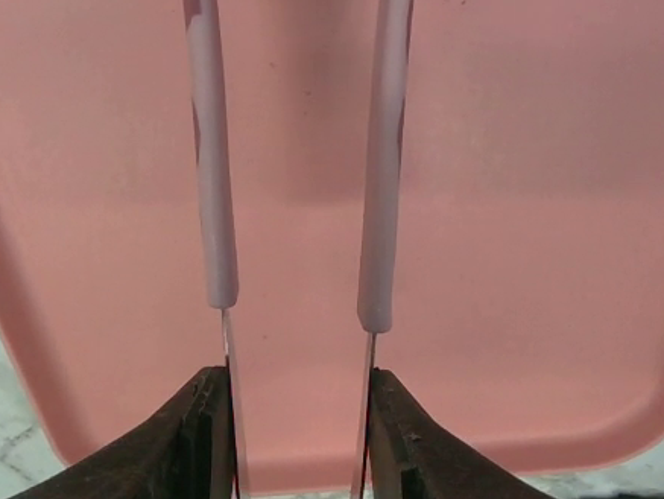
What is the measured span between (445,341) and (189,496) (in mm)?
140

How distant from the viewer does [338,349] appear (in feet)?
0.72

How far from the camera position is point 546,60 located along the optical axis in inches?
6.90

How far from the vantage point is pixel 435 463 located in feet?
0.28

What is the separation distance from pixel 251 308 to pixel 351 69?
81 mm

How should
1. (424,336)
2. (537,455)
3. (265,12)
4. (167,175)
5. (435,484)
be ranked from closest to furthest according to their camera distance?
(435,484) → (265,12) → (167,175) → (424,336) → (537,455)

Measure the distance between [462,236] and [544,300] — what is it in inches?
1.44

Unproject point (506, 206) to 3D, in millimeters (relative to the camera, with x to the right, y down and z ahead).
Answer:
(51, -12, 195)

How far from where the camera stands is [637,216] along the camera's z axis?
0.20 meters

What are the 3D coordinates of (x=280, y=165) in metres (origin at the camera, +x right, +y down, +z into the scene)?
(-0.015, -0.024, 0.189)

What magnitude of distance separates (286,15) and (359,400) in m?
0.13

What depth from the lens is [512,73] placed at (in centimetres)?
17.7

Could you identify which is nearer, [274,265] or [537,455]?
[274,265]

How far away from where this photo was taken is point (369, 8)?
0.555 feet

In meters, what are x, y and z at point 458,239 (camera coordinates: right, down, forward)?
(0.038, -0.003, 0.200)

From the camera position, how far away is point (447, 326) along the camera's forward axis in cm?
21.5

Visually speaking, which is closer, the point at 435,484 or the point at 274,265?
the point at 435,484

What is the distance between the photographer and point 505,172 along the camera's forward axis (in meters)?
0.19

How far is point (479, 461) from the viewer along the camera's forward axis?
0.09m

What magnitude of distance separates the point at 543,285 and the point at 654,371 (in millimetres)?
56

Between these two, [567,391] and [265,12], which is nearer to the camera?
[265,12]

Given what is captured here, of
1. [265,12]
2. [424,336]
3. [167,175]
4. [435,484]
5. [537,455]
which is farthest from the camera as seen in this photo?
[537,455]

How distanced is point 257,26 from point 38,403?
0.468ft
